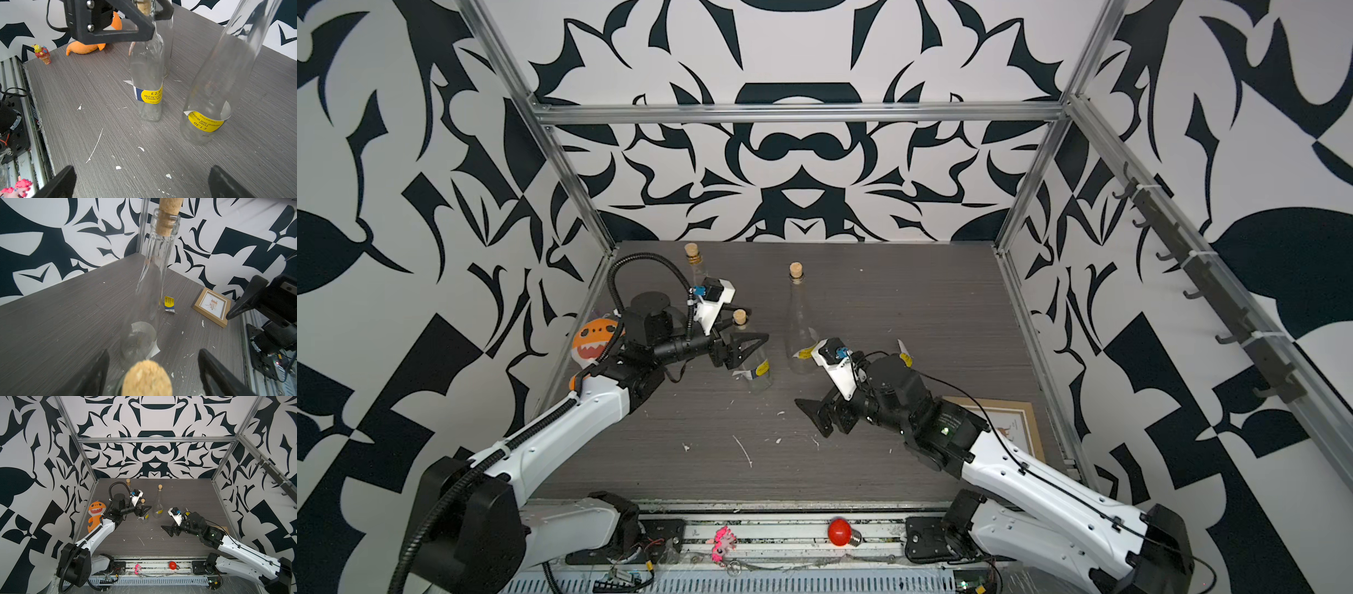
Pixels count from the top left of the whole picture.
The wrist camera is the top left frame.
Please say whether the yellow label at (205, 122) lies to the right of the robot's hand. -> Yes
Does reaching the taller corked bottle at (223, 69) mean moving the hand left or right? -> Right
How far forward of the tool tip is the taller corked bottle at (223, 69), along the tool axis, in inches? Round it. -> 4 in
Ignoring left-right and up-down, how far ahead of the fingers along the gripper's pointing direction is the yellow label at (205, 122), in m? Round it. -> 0.12 m
